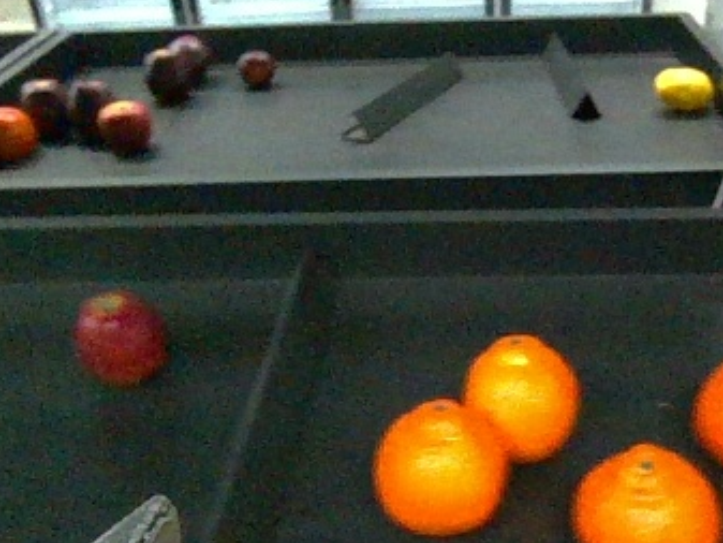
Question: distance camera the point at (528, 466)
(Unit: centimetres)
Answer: 67.4

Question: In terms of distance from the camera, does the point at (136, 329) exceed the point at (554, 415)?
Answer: yes

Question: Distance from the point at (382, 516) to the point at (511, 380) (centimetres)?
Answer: 14.4

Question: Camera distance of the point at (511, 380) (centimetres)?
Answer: 65.2

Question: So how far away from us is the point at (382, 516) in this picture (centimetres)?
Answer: 64.9

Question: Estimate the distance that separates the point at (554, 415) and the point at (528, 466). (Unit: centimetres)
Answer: 5.7

